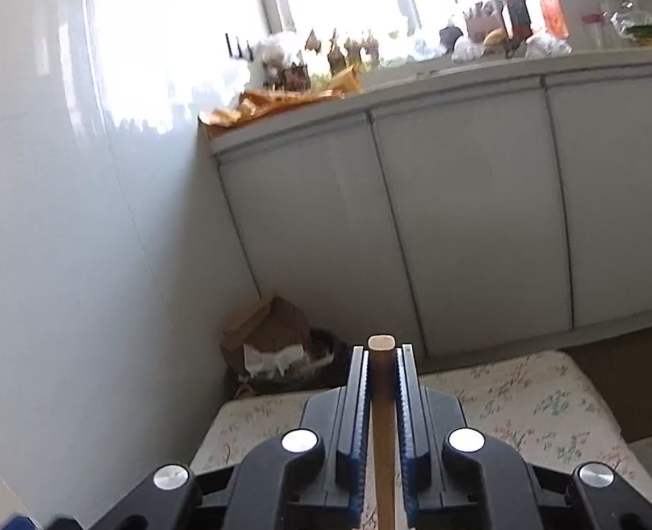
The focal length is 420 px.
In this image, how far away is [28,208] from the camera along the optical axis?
18.62 inches

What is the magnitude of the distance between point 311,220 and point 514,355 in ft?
2.051

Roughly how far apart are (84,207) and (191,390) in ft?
1.290

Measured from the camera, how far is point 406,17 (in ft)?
4.313

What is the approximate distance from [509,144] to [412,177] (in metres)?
0.229

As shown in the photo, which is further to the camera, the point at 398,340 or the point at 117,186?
the point at 398,340

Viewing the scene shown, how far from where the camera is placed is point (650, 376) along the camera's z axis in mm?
753

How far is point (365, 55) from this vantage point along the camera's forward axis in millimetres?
1345

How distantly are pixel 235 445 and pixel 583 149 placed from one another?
90.0cm

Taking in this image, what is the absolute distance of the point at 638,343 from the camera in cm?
86.9

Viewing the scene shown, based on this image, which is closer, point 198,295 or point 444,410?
point 444,410

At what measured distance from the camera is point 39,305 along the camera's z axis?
0.474 m

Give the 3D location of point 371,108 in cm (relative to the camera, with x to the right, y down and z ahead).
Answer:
(9.3, -33.9, 85.8)

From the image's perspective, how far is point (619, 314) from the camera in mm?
883

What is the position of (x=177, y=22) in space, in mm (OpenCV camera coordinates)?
(-391, -593, 868)

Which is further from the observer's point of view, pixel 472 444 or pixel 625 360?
pixel 625 360

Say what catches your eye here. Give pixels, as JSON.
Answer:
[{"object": "held chopstick", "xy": [385, 460]}]

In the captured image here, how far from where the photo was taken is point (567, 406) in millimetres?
445
